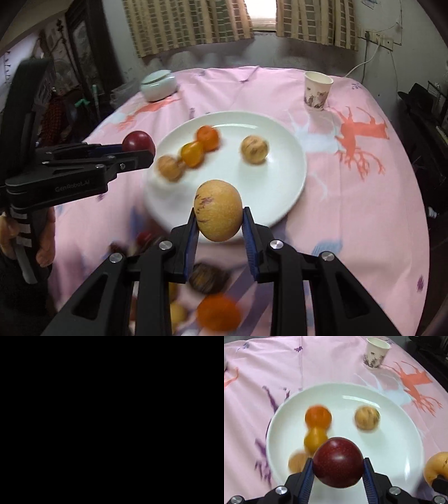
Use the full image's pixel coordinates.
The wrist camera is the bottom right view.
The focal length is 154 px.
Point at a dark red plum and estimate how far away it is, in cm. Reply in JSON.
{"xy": [339, 462], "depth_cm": 10.0}
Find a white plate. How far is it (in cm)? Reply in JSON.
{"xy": [410, 444], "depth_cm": 25.3}
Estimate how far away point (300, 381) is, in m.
0.351
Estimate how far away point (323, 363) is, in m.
0.413
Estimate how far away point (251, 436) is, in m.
0.232
